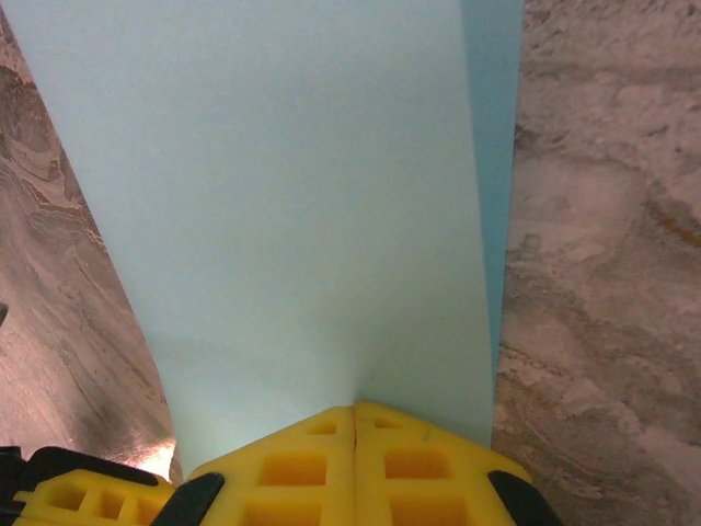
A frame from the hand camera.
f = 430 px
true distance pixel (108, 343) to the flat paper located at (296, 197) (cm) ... 10.9
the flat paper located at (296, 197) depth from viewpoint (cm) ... 8.9
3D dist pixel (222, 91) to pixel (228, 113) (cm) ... 0.5
